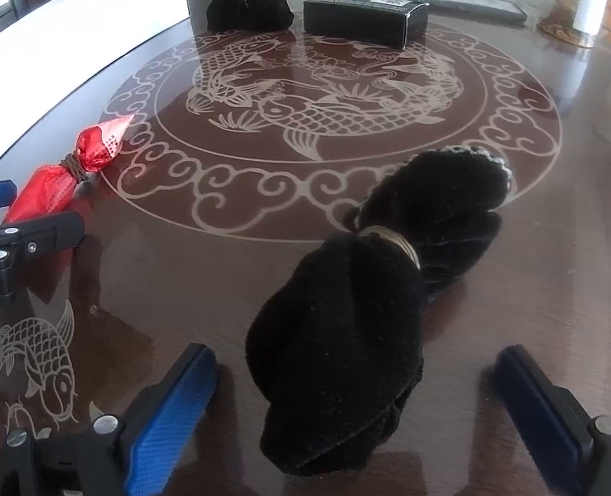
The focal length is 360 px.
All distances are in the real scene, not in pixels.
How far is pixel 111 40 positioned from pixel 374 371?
1.408ft

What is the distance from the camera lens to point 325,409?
0.206 feet

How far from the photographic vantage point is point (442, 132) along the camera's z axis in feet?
0.608

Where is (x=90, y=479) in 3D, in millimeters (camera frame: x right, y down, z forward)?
(-44, 45, 51)

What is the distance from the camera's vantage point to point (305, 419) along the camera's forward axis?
0.208 feet

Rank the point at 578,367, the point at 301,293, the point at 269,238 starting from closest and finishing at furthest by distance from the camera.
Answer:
the point at 301,293, the point at 578,367, the point at 269,238

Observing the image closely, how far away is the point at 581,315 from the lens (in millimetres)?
112

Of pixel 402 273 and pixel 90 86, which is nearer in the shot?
pixel 402 273

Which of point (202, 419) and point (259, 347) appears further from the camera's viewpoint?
point (202, 419)

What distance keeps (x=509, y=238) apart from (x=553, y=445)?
0.099 metres

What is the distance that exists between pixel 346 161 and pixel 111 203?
131 millimetres

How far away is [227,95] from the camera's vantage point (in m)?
0.234

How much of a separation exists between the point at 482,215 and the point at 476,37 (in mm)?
297

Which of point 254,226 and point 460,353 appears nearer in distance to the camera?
point 460,353

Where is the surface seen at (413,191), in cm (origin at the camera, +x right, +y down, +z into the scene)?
(3.0, -1.6, 9.7)

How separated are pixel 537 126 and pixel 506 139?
0.035m

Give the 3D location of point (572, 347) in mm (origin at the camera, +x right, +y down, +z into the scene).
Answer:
(99, 39, 105)

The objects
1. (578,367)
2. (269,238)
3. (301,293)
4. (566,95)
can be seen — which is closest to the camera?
(301,293)

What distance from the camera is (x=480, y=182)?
93 millimetres

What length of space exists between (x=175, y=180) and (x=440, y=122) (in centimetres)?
15.3

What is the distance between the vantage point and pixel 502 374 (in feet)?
0.324

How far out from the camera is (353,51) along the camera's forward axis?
0.858 ft

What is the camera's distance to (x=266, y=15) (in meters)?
0.294
